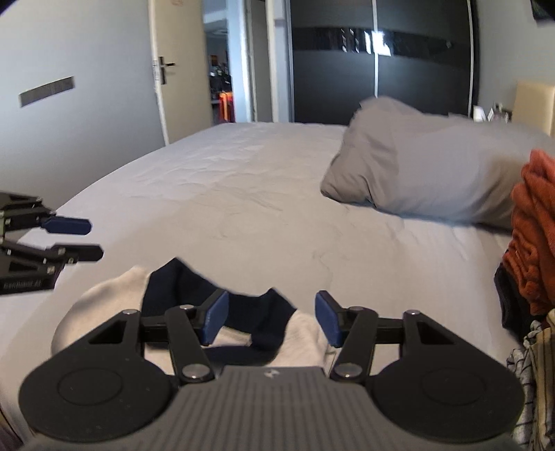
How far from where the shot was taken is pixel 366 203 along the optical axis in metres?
0.587

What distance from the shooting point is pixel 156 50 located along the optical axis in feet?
4.979

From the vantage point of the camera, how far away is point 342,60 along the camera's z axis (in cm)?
180.8

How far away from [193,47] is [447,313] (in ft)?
8.689

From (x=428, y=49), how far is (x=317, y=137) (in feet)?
5.165

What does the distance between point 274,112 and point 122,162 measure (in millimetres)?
1412

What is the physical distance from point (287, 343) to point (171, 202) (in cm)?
53.3

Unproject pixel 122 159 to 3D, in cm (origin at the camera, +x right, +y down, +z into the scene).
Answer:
(-112.6, -54.9, 162.0)

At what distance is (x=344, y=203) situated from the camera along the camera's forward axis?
1.950 feet

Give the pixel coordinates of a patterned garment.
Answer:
(531, 375)

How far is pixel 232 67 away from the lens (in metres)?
3.031

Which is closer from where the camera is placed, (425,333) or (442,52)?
(425,333)

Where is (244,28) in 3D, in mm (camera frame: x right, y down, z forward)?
(-406, -2737, 2653)

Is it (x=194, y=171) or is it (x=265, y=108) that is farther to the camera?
(x=265, y=108)

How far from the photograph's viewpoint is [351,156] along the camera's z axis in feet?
2.141

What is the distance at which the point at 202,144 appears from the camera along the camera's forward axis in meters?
1.141

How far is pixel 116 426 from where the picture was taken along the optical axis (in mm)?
33

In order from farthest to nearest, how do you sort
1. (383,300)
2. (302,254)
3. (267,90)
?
1. (267,90)
2. (302,254)
3. (383,300)
